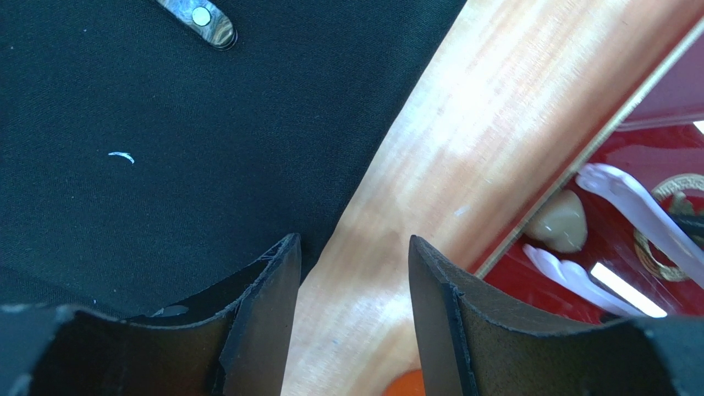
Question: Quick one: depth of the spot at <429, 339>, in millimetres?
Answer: 106 mm

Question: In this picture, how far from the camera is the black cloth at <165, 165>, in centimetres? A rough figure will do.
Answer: 14 cm

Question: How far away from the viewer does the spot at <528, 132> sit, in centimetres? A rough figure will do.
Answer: 16 cm

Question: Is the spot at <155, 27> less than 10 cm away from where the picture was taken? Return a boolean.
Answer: false

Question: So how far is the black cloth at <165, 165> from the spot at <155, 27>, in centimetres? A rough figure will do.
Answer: 5 cm

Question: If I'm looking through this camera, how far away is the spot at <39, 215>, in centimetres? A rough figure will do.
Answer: 13 cm

